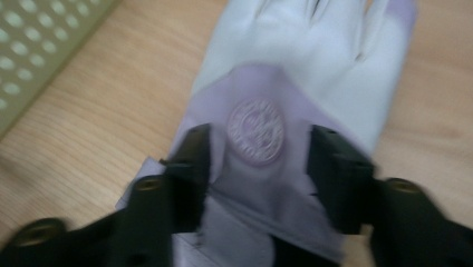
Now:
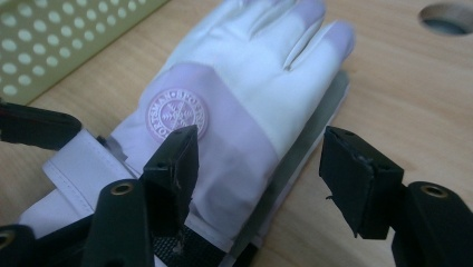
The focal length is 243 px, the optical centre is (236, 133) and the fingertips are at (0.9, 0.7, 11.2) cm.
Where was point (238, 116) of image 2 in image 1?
[315, 117]
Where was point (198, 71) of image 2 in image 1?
[265, 73]
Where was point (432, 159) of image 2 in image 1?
out of view
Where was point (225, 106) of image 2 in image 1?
[300, 108]
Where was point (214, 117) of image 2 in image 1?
[290, 122]
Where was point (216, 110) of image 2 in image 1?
[291, 114]
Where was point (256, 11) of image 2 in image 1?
out of view
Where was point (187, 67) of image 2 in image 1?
[253, 69]
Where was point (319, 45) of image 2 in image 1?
[384, 23]
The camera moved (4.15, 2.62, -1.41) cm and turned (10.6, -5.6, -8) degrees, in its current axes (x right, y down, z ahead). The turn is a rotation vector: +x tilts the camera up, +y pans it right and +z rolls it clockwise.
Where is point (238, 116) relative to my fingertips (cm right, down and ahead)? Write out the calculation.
In image 1: (315, 117)
Lens distortion: small
Without the rotation = (315, 117) rotated by (-10.6, 5.6, 8) degrees = (341, 176)
Parallax in x = 341 - 238 = 103 px
Pixels from centre = 341 - 236 = 105 px
Depth = (focal length · move right - pixels from centre · move ahead) / parallax = (243 · 4.15 - 105 · (-1.41)) / 103 = (1008.45 - (-148.05)) / 103 = 1156.5 / 103 = 11.2 cm
Right of the camera = (x - centre x) · depth / focal length = (238 - 236) · 11.2 / 243 = 0.1 cm
Down from the camera = (y - centre y) · depth / focal length = (116 - 133) · 11.2 / 243 = -0.8 cm
Offset = (right, down, depth) - fingertips = (0.1, -0.8, 11.2) - (0.9, 0.7, 11.2) = (-0.8, -1.5, 0.0) cm
Between the fingers? maybe
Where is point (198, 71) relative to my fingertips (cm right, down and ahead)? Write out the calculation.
In image 1: (265, 73)
Lens distortion: small
Without the rotation = (265, 73) rotated by (-10.6, 5.6, 8) degrees = (293, 125)
Parallax in x = 293 - 198 = 95 px
Pixels from centre = 293 - 236 = 57 px
Depth = (focal length · move right - pixels from centre · move ahead) / parallax = (243 · 4.15 - 57 · (-1.41)) / 95 = (1008.45 - (-80.37)) / 95 = 1088.82 / 95 = 11.5 cm
Right of the camera = (x - centre x) · depth / focal length = (198 - 236) · 11.5 / 243 = -1.8 cm
Down from the camera = (y - centre y) · depth / focal length = (71 - 133) · 11.5 / 243 = -2.9 cm
Offset = (right, down, depth) - fingertips = (-1.8, -2.9, 11.5) - (0.9, 0.7, 11.2) = (-2.7, -3.6, 0.3) cm
Between the fingers? no
